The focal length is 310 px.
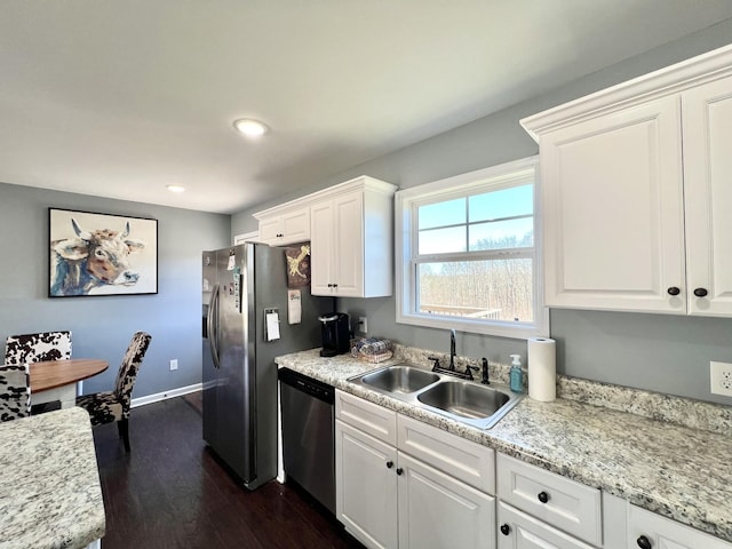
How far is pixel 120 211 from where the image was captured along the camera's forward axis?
3643 mm

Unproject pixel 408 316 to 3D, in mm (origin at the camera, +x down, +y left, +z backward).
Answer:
(304, -312, -2277)

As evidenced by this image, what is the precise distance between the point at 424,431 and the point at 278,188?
2.77m

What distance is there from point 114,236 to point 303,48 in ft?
11.4

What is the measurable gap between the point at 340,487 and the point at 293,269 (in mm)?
1521

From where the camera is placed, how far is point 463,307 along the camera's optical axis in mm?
2105

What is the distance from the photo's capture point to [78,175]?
2803 millimetres

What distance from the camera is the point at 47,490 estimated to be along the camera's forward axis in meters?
0.79

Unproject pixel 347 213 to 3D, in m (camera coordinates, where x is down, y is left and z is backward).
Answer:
(-0.44, 0.14, -2.24)

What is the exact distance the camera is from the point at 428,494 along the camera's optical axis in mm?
1408

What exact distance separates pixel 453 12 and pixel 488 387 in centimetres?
173

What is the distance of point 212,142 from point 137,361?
1983 mm

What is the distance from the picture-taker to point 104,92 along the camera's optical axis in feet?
5.22

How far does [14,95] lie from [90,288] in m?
2.42

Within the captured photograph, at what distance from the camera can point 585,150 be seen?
1273 millimetres

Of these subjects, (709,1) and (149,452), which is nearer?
(709,1)

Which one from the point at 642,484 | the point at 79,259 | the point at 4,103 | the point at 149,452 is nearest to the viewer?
the point at 642,484

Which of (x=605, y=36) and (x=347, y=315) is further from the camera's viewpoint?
(x=347, y=315)

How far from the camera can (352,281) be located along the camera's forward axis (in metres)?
2.20

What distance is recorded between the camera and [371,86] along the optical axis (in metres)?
1.60

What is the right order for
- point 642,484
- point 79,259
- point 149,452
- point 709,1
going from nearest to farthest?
point 642,484, point 709,1, point 149,452, point 79,259

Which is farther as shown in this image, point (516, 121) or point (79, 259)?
point (79, 259)

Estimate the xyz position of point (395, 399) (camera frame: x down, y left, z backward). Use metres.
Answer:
(0.62, -0.15, -1.56)
